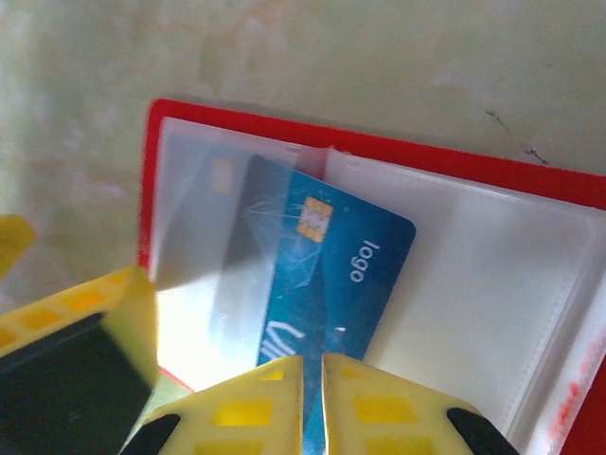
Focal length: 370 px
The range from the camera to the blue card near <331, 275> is 11 centimetres.
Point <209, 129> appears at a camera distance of 12 centimetres.
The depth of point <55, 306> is 11 centimetres.
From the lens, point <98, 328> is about 10 centimetres away.
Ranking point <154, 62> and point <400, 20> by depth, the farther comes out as point <154, 62>.
